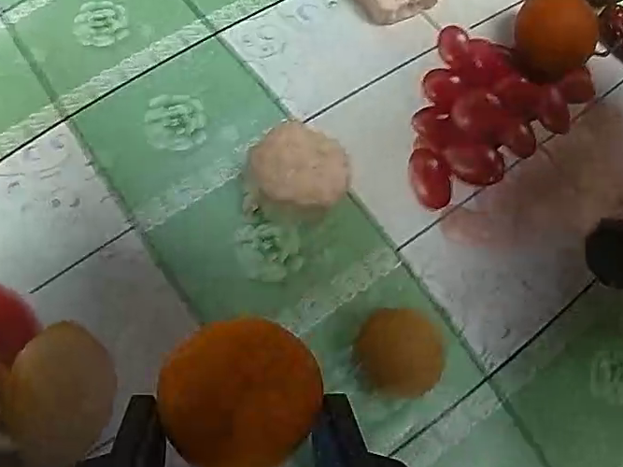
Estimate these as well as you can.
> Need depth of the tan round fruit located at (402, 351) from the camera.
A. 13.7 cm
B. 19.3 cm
A
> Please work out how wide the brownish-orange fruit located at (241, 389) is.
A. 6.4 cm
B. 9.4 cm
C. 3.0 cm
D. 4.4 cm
C
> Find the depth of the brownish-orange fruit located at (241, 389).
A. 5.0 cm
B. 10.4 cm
B
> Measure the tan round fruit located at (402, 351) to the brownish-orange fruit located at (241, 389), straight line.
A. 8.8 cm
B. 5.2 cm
B
